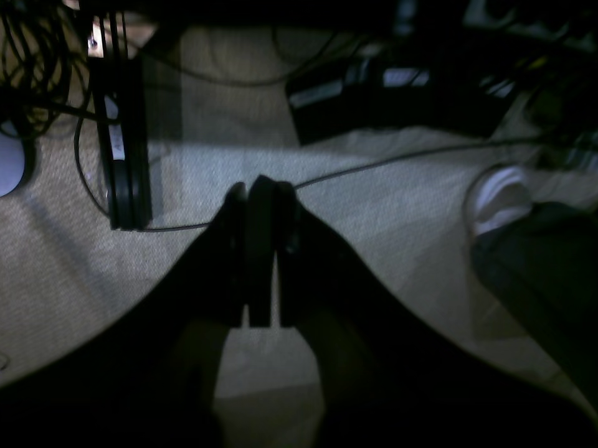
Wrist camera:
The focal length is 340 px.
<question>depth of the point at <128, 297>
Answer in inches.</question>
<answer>26.5 in</answer>
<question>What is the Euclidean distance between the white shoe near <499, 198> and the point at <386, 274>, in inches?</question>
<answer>9.9 in</answer>
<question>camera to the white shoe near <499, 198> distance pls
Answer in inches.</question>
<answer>24.5 in</answer>
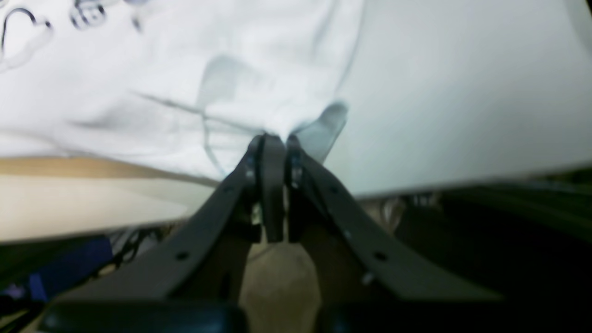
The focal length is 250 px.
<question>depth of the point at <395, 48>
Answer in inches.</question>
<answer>7.5 in</answer>
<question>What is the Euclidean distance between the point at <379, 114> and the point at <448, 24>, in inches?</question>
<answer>3.3 in</answer>
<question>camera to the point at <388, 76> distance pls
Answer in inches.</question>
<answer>7.6 in</answer>
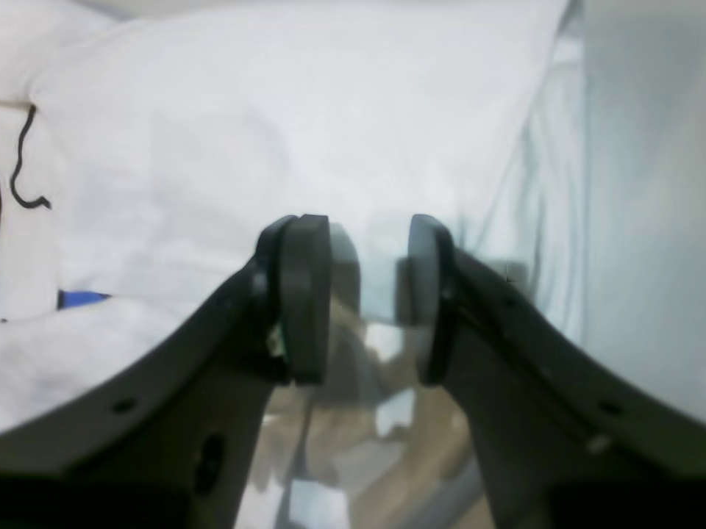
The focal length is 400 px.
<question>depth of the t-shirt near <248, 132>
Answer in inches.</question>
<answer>5.8 in</answer>
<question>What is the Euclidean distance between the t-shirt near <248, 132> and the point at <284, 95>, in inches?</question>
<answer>0.7 in</answer>
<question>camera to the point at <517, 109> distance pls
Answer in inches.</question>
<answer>4.9 in</answer>
